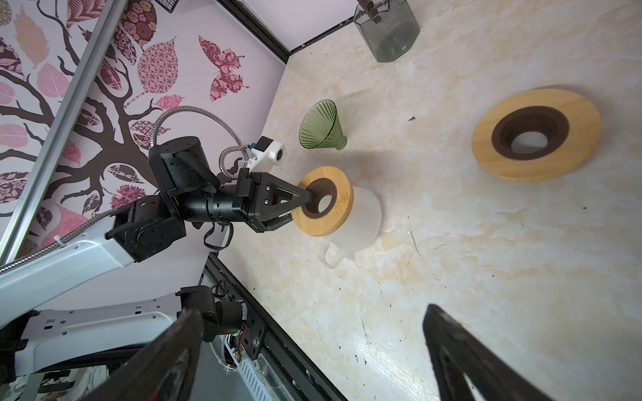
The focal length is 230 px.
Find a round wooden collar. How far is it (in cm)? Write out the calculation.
Position in the image: (326, 181)
Endpoints: (315, 235), (332, 166)
Size in pixels = √((332 − 315)² + (235 − 166)²) = 71 px
Real size ≈ 9.8 cm
Distance = focal length × real size / size in pixels = 230 × 9.8 / 71 = 31.7 cm
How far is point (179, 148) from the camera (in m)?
0.300
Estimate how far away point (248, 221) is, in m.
0.340
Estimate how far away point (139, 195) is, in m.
0.641
